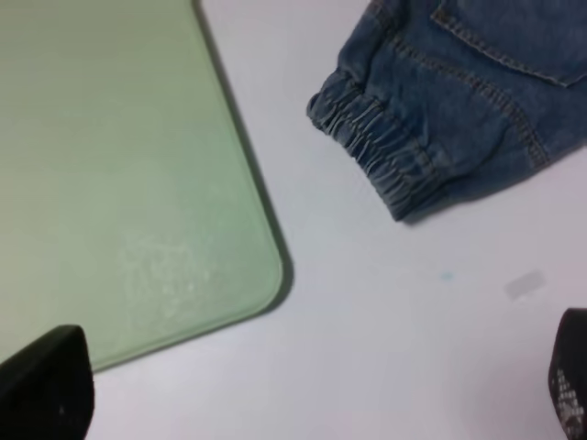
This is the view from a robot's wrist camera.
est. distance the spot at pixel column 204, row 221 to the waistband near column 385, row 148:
161 mm
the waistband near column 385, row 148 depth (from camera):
379 mm
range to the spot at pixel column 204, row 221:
450 mm
